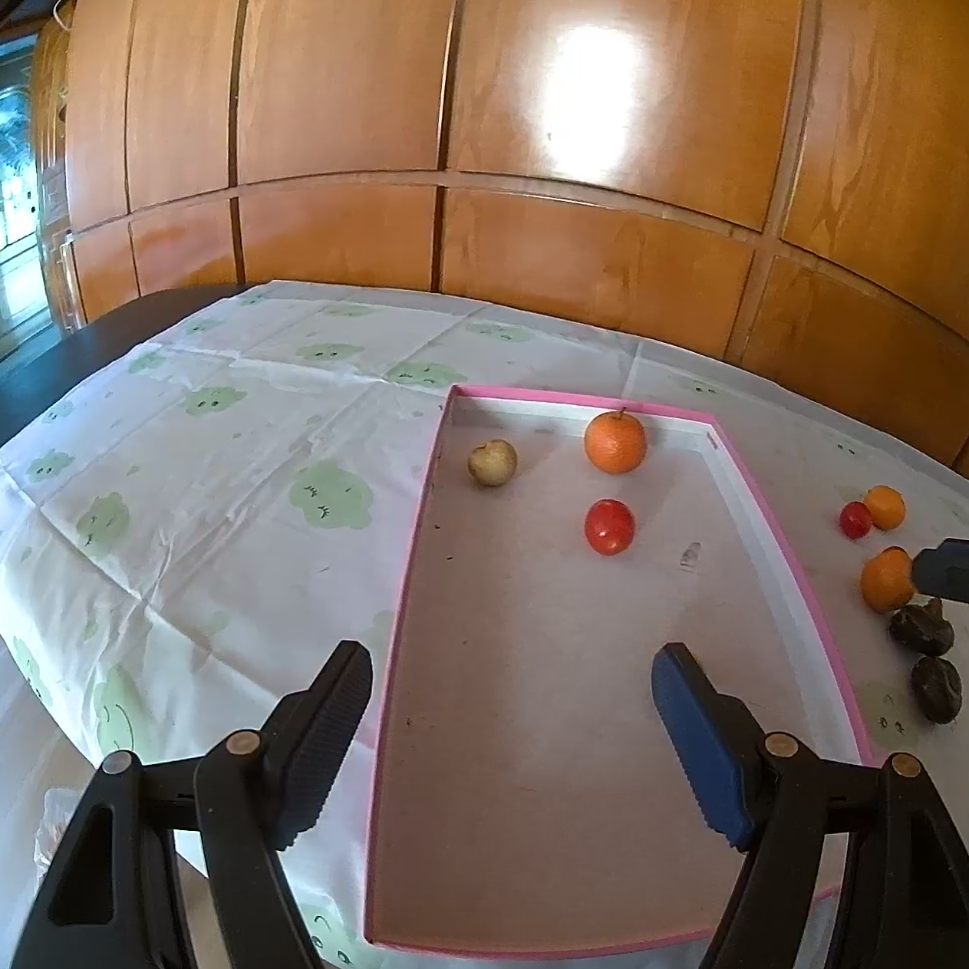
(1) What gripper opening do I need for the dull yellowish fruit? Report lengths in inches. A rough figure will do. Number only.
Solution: 1
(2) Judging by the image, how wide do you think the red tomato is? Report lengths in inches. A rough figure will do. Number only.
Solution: 1
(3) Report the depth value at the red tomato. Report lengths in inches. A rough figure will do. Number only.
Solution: 9
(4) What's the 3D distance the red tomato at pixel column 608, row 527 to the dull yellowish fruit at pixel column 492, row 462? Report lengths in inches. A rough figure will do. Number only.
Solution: 3
